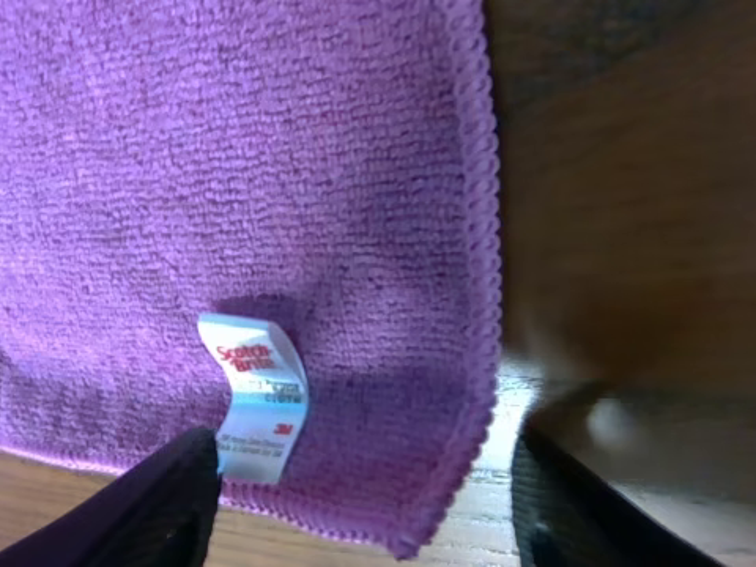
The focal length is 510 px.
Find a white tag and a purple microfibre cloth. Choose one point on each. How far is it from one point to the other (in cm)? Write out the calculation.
White tag: pixel (248, 344), depth ~ 10.2 cm
Purple microfibre cloth: pixel (153, 163), depth ~ 10.0 cm
Offset across the image ~ 4.0 cm
Depth offset = 10.2 - 10.0 = 0.2 cm
Straight-line distance = sqrt(offset across the image**2 + depth offset**2) = sqrt(4.0**2 + 0.2**2) = 4.0 cm
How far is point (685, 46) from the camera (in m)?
0.06
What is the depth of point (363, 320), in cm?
9.2
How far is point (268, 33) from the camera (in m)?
0.08
